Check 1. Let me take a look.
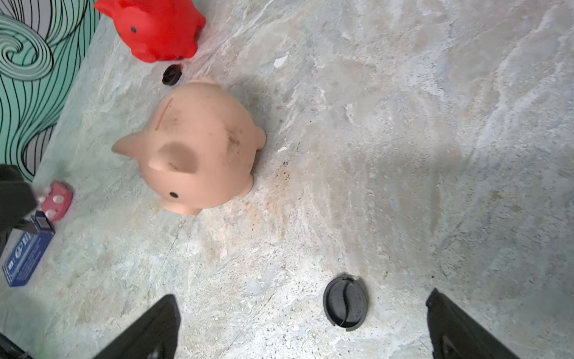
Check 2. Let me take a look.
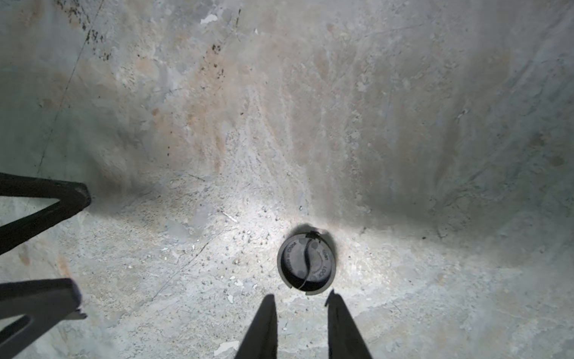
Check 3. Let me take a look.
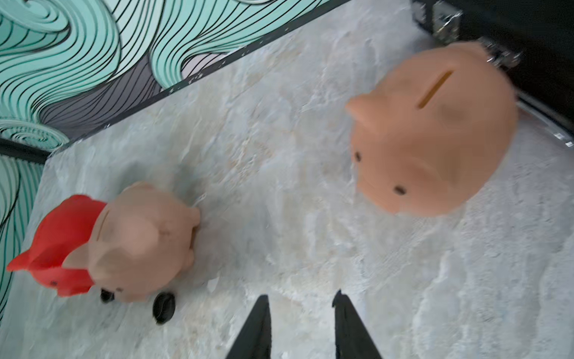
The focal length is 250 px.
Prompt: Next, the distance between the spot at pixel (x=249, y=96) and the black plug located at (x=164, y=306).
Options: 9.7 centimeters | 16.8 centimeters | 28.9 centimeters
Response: 28.9 centimeters

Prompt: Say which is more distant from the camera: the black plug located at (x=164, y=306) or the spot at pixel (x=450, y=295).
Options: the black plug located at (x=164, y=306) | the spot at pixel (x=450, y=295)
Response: the black plug located at (x=164, y=306)

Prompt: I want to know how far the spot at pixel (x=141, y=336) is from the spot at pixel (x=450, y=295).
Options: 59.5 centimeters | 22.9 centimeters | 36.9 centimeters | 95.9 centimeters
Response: 36.9 centimeters

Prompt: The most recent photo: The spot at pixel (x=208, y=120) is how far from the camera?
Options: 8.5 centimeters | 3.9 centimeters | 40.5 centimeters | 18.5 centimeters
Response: 40.5 centimeters

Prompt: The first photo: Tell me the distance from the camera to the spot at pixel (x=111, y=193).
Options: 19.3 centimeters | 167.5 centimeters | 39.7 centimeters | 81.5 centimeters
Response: 39.7 centimeters

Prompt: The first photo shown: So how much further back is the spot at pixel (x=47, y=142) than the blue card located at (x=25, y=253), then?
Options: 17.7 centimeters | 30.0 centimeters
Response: 17.7 centimeters

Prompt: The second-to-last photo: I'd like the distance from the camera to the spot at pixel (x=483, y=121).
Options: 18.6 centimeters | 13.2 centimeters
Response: 13.2 centimeters

